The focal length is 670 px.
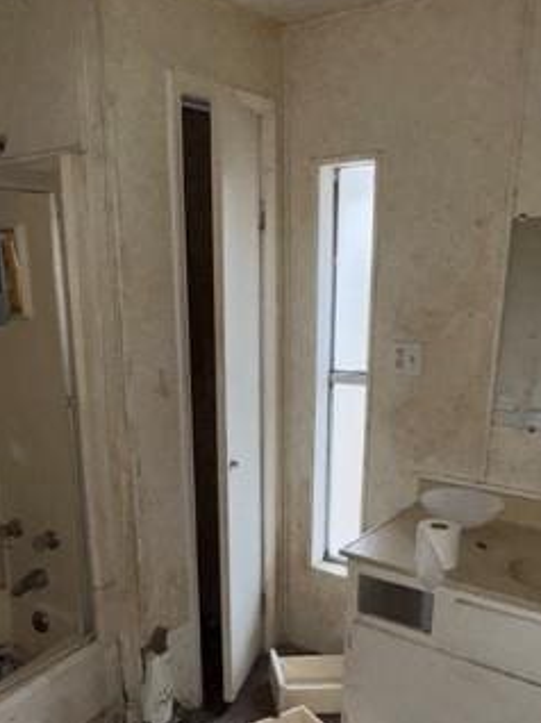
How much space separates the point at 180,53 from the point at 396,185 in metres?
0.76

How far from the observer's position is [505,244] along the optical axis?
214cm

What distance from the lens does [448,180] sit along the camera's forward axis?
87.6 inches

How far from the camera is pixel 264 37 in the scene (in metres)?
2.44

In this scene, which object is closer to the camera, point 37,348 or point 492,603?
point 492,603

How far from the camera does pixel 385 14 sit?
7.56 ft

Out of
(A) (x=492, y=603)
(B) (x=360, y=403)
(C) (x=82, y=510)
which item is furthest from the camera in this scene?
(B) (x=360, y=403)

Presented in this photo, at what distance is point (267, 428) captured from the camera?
2.51 meters

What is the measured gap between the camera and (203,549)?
234 cm

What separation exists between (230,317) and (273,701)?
1400 mm

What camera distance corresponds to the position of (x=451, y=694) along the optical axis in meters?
1.75

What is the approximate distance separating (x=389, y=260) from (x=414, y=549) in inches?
37.5

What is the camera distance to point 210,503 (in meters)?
2.34

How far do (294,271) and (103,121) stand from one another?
877 mm

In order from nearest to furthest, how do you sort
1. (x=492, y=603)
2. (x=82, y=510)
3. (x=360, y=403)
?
1. (x=492, y=603)
2. (x=82, y=510)
3. (x=360, y=403)

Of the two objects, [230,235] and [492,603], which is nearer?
[492,603]

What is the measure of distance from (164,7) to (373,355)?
1203 mm

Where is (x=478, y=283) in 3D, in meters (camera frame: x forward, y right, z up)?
(2.19, 0.62, 0.20)

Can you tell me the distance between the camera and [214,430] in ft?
7.53

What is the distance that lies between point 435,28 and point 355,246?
65 cm

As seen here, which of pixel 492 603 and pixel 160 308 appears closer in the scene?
pixel 492 603

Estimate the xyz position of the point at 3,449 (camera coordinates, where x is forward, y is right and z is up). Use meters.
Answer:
(2.28, -0.95, -0.33)

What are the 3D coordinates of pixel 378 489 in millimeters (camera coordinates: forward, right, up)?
(2410, 380, -486)
